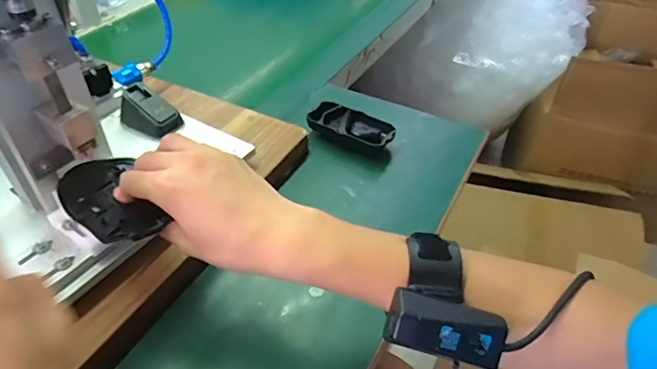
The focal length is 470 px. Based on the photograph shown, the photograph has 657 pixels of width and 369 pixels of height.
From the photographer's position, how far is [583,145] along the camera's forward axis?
1.396 m

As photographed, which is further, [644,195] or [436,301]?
[644,195]

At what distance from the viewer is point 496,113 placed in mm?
1389

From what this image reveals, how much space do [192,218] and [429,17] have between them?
3.503 feet

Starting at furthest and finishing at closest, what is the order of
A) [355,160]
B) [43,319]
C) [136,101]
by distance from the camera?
[355,160] → [136,101] → [43,319]

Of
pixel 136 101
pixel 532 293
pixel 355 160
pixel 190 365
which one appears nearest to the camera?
pixel 532 293

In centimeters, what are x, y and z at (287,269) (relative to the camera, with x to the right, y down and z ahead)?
(-2.8, 5.8, 32.3)

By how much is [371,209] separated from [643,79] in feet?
3.496

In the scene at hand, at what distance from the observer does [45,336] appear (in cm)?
27.4

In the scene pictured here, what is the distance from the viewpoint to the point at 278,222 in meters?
0.329

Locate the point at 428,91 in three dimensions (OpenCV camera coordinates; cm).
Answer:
(29.1, -27.2, 136.5)

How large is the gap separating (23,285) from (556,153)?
1.465 meters

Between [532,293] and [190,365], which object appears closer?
[532,293]

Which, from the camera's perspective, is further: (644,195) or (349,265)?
(644,195)

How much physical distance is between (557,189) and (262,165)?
102.5cm

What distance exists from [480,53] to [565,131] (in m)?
0.381

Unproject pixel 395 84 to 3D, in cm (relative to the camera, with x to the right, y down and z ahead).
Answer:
(20.4, -30.6, 142.3)

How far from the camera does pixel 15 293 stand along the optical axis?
0.269m

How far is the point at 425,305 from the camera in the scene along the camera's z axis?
0.284 metres

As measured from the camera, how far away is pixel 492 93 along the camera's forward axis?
4.270 ft

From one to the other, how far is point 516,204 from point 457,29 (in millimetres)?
498

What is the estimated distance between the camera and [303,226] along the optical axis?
33.4cm

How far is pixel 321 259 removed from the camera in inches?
12.68
